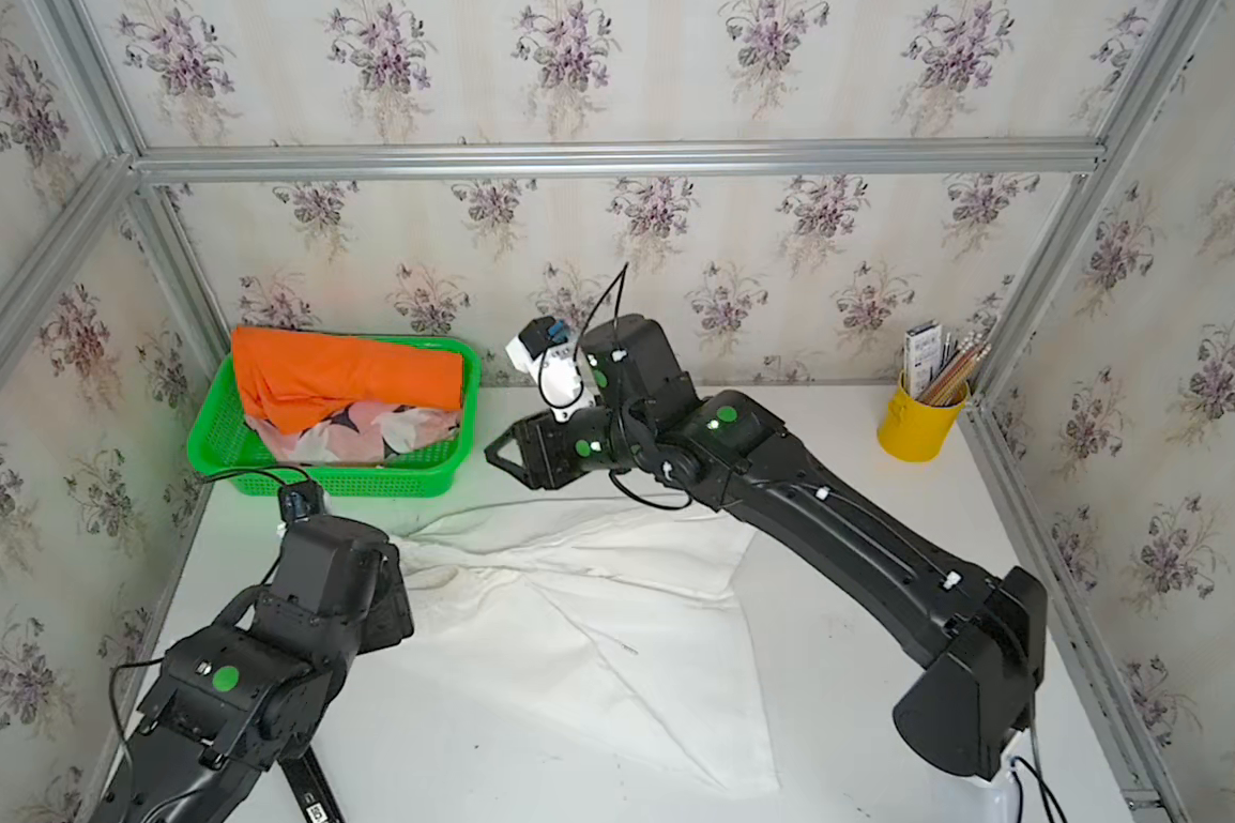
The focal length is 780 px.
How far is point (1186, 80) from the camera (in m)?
0.878
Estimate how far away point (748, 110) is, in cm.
95.8
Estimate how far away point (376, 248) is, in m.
1.095
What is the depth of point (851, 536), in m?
0.525
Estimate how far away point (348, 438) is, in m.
1.110
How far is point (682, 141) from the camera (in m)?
0.990
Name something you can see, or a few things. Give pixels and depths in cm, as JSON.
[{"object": "orange shorts", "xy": [288, 380], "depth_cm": 110.0}, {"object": "pencils in cup", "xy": [939, 365], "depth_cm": 108.8}]
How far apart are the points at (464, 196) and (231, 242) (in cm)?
33.3
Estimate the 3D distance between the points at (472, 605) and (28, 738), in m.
0.475
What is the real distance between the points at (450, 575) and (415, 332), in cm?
43.9
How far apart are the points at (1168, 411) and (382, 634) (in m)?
0.914
